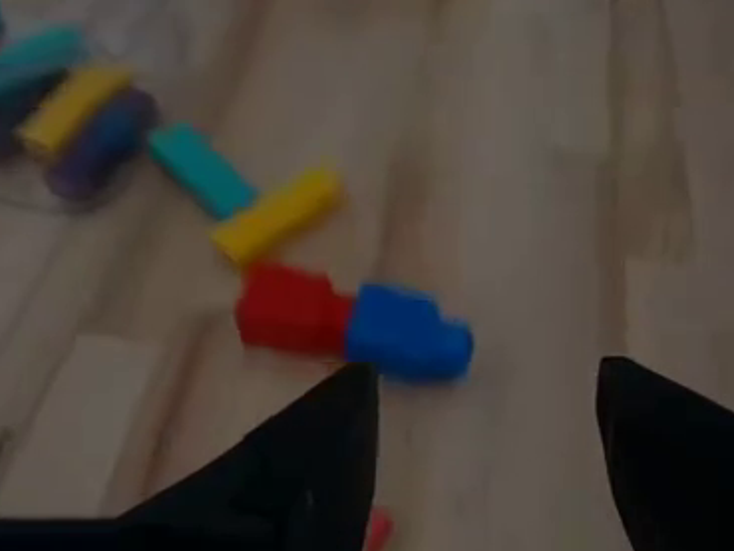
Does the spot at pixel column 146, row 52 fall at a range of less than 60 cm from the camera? Yep
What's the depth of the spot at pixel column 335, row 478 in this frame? 7.7 cm
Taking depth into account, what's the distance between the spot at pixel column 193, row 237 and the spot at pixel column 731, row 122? 36.5 cm
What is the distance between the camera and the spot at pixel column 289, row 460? 7.0 cm
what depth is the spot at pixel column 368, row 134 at 40.8 cm
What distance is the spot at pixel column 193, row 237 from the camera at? 36.0 cm
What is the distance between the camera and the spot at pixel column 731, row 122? 42.7 cm
